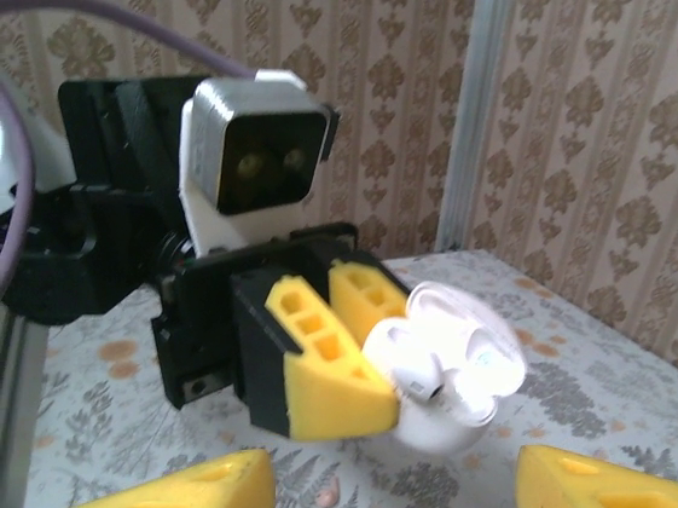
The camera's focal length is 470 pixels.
Which answer, right or left, is the mistaken side of the gripper where the tiny pale pinkish bud located at (329, 495) sits in the camera view? Format: JSON
Answer:
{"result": "right"}
If the case located at (465, 376) were knocked straight sideways toward the closer of the photo's left and right edges, which edge would it head for, left or right? Format: JSON
Answer:
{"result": "right"}
Which of the gripper's sides, right or left, faces away from the tiny pale pinkish bud located at (329, 495) from the wrist camera's view? Format: JSON
Answer:
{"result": "right"}
